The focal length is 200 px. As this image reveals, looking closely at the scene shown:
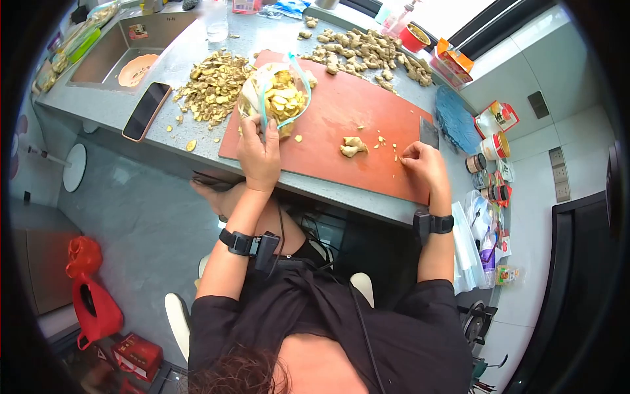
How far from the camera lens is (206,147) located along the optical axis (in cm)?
34.2

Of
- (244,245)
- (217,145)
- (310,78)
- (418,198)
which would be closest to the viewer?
(244,245)

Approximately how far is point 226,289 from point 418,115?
63.8cm

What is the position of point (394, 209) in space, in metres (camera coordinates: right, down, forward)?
(0.179, 0.039, 0.435)

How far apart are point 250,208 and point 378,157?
29.3cm

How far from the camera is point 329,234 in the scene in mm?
1274

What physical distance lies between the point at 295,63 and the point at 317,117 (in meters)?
0.131

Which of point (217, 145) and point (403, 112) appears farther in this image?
point (403, 112)

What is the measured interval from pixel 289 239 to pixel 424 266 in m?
0.344

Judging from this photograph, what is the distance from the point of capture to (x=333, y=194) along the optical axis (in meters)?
0.400

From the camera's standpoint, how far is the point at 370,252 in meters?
1.059

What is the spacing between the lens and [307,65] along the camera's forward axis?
43.3 cm

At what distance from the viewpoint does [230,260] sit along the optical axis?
29.4 centimetres

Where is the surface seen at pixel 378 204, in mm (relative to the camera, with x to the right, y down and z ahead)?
(136, 26, 424)

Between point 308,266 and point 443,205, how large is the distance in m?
0.344

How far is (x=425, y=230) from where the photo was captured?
13.55 inches

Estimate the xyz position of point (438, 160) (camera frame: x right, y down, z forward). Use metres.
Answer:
(0.254, -0.066, 0.358)

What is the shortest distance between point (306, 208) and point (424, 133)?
0.812 metres

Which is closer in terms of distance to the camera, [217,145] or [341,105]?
[217,145]

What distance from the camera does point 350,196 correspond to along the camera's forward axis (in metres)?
0.409

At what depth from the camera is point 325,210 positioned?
3.781ft

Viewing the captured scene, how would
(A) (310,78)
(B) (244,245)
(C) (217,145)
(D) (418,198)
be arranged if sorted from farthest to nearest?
1. (D) (418,198)
2. (A) (310,78)
3. (C) (217,145)
4. (B) (244,245)
